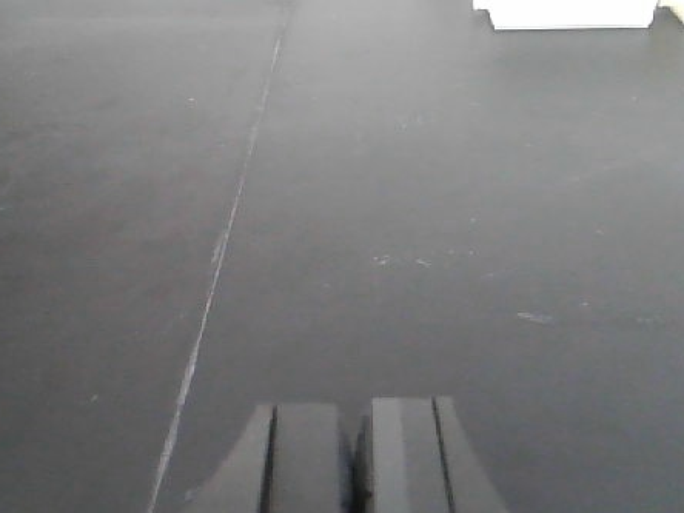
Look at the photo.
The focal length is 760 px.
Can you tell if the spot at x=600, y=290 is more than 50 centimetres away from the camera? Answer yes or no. no
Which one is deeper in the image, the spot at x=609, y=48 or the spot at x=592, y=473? the spot at x=609, y=48
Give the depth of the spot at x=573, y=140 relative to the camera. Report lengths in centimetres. 47.0 centimetres
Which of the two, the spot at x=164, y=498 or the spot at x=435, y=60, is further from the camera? the spot at x=435, y=60
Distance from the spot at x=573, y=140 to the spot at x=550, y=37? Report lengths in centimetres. 17.4 centimetres
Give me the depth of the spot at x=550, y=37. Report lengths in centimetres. 60.8 centimetres
